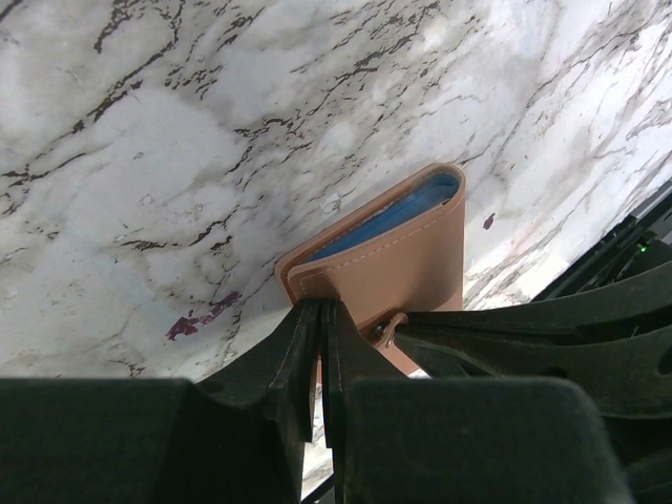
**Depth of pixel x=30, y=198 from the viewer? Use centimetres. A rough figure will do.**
8 centimetres.

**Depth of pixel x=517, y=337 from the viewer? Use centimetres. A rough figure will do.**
13 centimetres.

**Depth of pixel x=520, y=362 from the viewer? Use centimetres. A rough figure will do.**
12 centimetres.

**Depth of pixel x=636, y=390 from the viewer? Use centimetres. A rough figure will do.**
8 centimetres.

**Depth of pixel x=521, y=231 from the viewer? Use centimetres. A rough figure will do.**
24 centimetres.

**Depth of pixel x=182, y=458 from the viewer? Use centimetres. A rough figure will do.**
4 centimetres.

